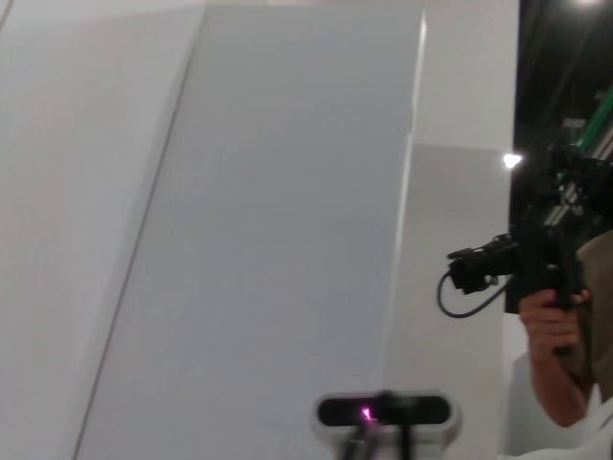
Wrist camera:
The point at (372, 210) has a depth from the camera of 0.9 metres.
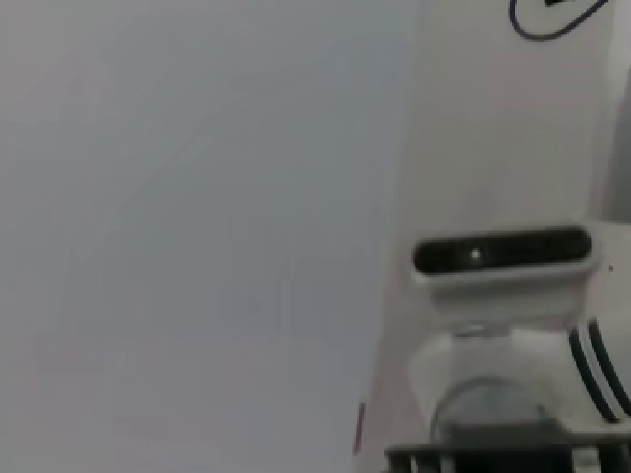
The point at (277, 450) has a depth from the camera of 0.9 metres.
